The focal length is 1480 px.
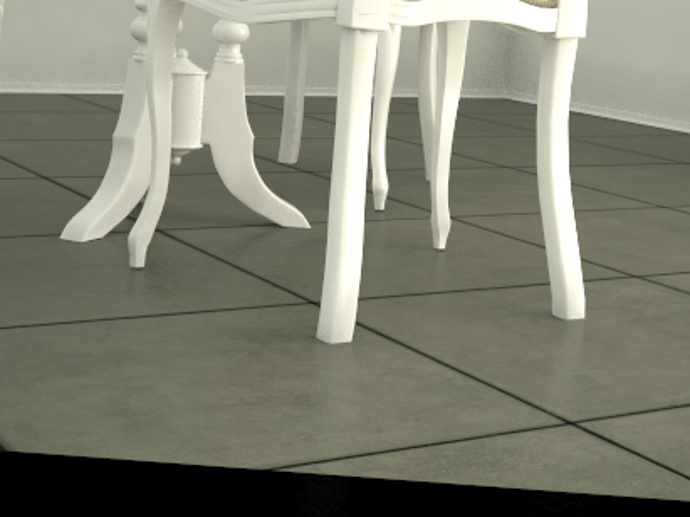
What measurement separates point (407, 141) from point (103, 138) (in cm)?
86

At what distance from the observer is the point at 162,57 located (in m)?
2.32

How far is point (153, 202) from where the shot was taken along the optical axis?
7.78ft

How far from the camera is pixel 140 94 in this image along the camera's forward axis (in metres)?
2.66

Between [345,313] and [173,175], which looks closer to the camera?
[345,313]

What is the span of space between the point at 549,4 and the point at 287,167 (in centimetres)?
158

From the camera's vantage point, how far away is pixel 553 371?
6.28ft

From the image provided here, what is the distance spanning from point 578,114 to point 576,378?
3615 millimetres

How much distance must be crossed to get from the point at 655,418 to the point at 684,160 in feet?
8.49

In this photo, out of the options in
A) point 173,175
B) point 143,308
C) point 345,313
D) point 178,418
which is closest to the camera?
point 178,418

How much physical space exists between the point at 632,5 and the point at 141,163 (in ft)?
9.85

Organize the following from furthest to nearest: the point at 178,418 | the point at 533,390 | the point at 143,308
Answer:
the point at 143,308, the point at 533,390, the point at 178,418

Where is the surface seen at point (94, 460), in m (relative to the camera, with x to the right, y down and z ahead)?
(-0.29, 0.23, 1.84)

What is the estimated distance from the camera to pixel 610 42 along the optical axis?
5358mm

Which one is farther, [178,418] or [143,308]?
[143,308]

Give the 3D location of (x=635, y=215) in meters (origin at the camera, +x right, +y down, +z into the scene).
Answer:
(0.62, -0.09, 3.17)

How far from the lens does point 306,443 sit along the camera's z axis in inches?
63.1

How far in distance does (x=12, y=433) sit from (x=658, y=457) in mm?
664

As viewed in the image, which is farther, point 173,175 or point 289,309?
point 173,175

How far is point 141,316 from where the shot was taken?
210 centimetres

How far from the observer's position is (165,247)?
258cm

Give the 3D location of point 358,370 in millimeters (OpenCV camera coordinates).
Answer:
(18, 135, 1884)

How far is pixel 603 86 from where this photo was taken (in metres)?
5.41
